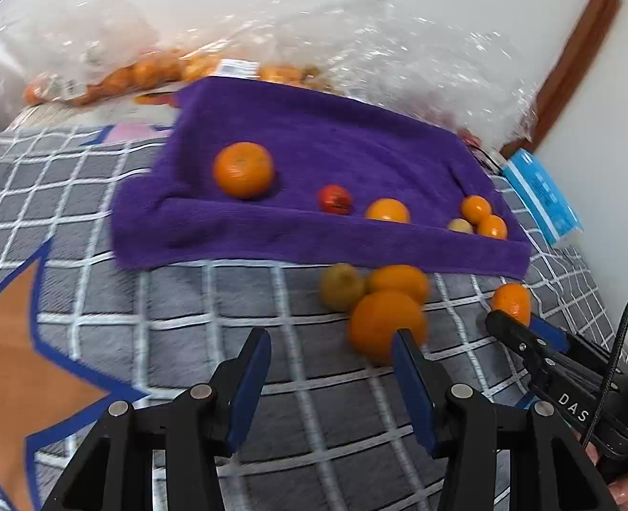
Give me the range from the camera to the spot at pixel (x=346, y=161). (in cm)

27.6 centimeters

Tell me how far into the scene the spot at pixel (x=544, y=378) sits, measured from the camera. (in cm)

10.4 centimeters

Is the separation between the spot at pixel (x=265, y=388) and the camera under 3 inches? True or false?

False

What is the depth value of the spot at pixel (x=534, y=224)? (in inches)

12.8 inches

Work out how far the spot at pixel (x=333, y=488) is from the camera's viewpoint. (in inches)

4.1 inches

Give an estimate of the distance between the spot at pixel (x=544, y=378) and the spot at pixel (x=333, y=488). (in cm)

11.8 centimeters

